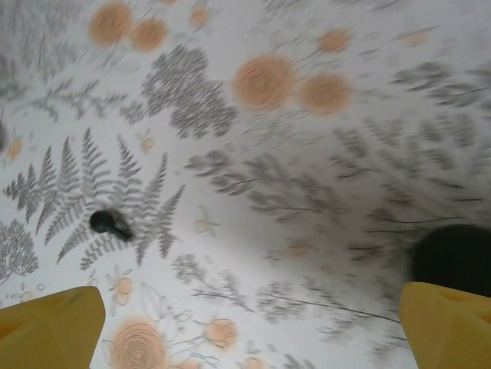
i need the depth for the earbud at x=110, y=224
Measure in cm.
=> 20.3 cm from the camera.
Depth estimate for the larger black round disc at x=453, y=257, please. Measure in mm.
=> Around 143 mm.
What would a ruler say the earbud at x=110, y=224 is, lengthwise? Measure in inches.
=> My estimate is 1.1 in.
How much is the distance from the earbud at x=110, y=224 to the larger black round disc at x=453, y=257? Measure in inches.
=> Close to 8.0 in.
